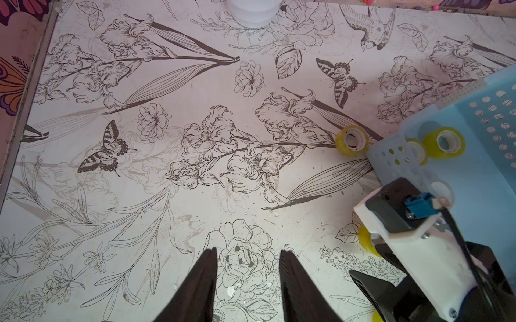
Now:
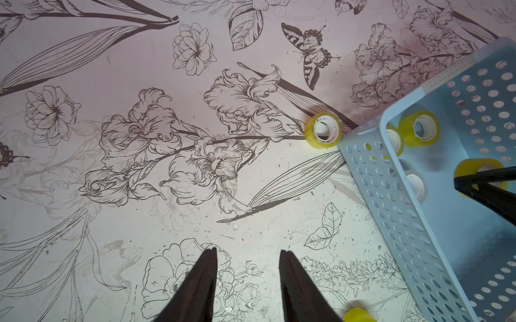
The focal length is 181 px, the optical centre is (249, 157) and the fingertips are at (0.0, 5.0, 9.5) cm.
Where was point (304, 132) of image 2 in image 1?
[335, 142]
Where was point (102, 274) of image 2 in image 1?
[175, 239]
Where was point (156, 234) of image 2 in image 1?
[216, 213]
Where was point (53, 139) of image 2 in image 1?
[152, 138]
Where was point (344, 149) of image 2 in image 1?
[370, 157]
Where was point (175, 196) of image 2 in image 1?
[231, 185]
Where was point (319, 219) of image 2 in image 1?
[349, 216]
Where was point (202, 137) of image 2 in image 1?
[253, 142]
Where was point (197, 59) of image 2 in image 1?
[251, 85]
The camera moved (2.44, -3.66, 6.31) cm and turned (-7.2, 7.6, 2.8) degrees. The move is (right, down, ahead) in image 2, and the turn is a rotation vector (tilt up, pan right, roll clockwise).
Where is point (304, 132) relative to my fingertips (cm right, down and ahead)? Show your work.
In image 1: (335, 142)
Lens distortion: small, but non-square pixels can throw off triangulation
Estimated depth ≈ 24.9 cm
Right of the camera ≈ 7.6 cm
Down from the camera ≈ -3.2 cm
Offset = (right, down, depth) - fingertips = (7.6, -3.2, 24.9) - (0.0, 5.0, 9.5) = (7.6, -8.2, 15.4) cm
Would closing now pinch that exact spot? no
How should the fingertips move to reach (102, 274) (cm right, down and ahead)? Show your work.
In image 1: (175, 239)
Lens distortion: small
Without the rotation = (175, 239) rotated by (7.2, -7.6, -2.8) degrees = (154, 221)
Parallax in y = 221 - 274 = -53 px
Pixels from centre = 221 - 157 = 64 px
Depth = (focal length * move down - pixels from centre * move ahead) / parallax = (181 * (-3.66) - 64 * 6.31) / (-53) = (-662.46 - 403.84) / (-53) = -1066.3 / (-53) = 20.1 cm
Right of the camera ≈ -16.3 cm
Down from the camera ≈ 12.2 cm
Offset = (right, down, depth) - fingertips = (-16.3, 12.2, 20.1) - (0.0, 5.0, 9.5) = (-16.3, 7.2, 10.6) cm
Would closing now pinch that exact spot? no
